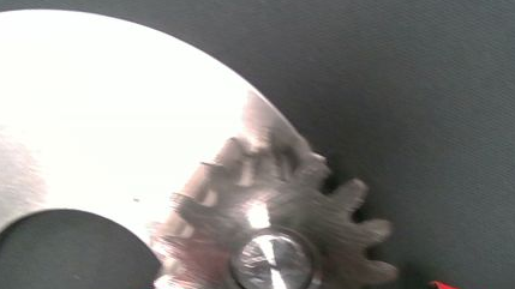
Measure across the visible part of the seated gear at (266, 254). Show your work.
Actual size ≈ 3.6 cm
Endpoints: (188, 234), (378, 284)
Apparent size = √((378 - 188)² + (284 - 234)²) = 196 px
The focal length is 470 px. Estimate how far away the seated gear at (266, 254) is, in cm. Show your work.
Distance from the camera = focal length · actual size / apparent size = 470 · 3.6 / 196 = 8.6 cm
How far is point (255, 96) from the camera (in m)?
0.10
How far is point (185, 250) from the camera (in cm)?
8.4
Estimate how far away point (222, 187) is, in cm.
8.6
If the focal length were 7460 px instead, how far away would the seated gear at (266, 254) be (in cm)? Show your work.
Distance from the camera = focal length · actual size / apparent size = 7460 · 3.6 / 196 = 137.0 cm
